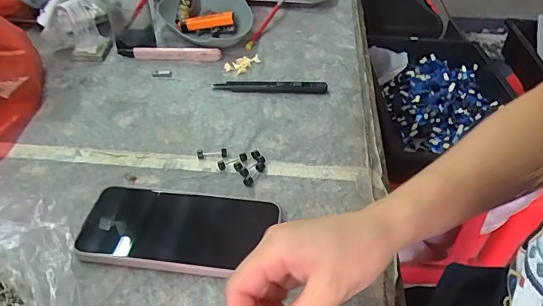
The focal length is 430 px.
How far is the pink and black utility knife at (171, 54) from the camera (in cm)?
58.2
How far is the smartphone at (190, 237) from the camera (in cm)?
36.2
